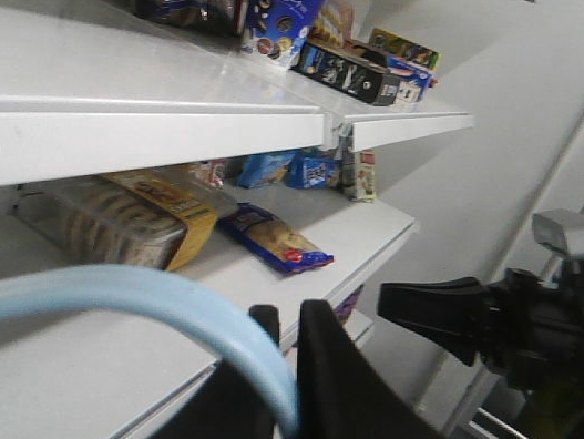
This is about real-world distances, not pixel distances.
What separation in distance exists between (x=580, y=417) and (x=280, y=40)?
1.554ft

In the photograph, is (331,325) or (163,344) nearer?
(331,325)

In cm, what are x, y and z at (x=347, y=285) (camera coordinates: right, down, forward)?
(9.0, 10.9, 90.2)

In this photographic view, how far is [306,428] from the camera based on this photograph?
0.091 m

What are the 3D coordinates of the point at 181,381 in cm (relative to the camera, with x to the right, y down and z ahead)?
(-11.4, 16.7, 56.5)

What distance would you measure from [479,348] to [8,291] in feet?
1.142

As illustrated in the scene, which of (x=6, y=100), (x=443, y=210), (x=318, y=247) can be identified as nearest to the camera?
(x=6, y=100)

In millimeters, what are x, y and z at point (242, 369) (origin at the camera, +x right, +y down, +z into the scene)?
(-8, 24, 87)

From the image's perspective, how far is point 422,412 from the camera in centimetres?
163.2

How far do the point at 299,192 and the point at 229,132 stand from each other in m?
0.876

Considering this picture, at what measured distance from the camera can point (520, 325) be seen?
0.374 m

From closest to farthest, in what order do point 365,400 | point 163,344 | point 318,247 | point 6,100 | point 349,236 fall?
point 365,400
point 6,100
point 163,344
point 318,247
point 349,236

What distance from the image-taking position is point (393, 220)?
1.302 metres

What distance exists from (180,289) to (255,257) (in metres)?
0.772

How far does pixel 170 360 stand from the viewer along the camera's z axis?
587 millimetres

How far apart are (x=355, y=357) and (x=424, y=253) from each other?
4.830ft

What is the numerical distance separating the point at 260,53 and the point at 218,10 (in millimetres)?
99

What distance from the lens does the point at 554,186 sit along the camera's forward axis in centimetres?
135.2

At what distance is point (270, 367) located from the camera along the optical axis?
0.089 meters

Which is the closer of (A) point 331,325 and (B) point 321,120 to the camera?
(A) point 331,325

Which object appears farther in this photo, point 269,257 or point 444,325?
point 269,257

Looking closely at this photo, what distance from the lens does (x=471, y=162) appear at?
1421mm

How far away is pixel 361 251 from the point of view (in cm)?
104.4
